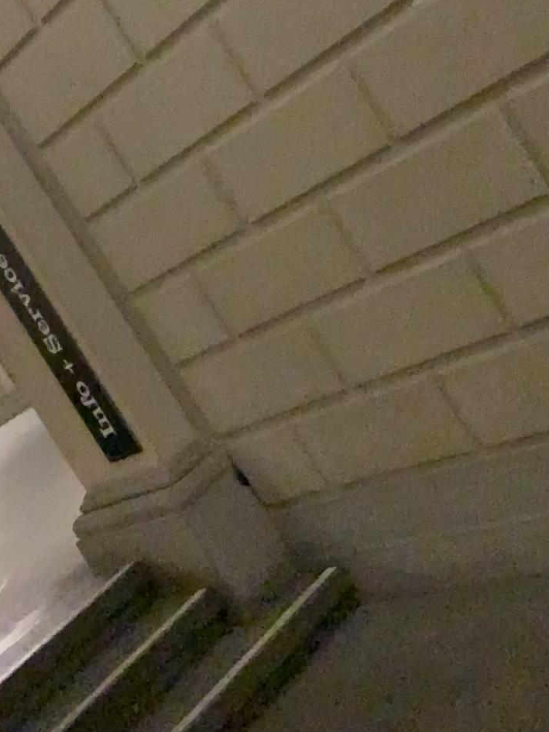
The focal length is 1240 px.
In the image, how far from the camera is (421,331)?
3.26m

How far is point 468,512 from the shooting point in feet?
11.5

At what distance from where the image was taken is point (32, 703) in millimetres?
3920

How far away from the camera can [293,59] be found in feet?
10.0

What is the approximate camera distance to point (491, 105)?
109 inches

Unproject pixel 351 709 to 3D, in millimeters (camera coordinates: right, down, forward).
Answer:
(201, 886, 3328)

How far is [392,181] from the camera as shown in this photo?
121 inches

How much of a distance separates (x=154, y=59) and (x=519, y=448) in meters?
1.45

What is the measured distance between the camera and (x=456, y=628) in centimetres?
340

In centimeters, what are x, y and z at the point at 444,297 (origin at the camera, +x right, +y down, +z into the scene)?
(43, -18, 315)

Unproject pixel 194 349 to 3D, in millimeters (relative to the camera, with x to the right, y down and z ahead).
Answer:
(-250, -53, 3904)

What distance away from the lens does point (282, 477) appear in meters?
3.96

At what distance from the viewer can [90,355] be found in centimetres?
407
